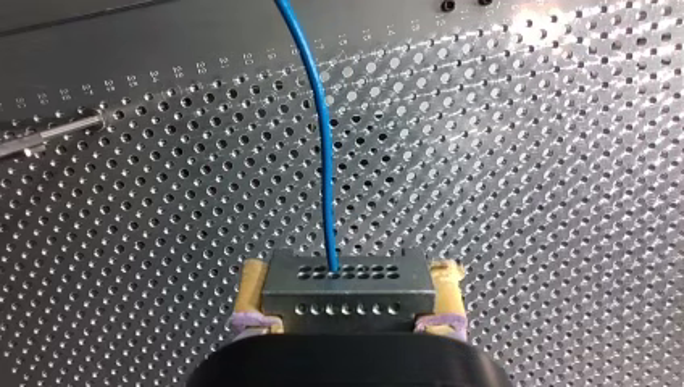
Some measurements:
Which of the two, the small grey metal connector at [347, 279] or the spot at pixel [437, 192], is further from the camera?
spot at pixel [437, 192]
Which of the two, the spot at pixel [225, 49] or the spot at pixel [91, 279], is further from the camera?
spot at pixel [91, 279]
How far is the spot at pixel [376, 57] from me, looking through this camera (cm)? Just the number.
40.3
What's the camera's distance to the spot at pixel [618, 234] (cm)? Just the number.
45.2
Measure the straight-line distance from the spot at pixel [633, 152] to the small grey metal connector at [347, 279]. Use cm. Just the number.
40.7
